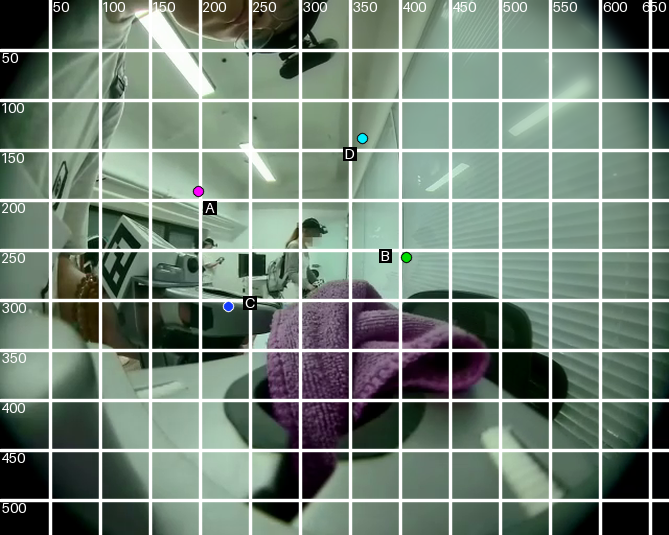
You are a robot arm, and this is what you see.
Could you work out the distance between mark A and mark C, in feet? About 13 feet, straight-line.
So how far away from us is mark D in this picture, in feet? 6 feet, roughly.
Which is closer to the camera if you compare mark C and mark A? Pretty sure it's mark C.
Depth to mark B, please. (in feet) I'd say 3 feet.
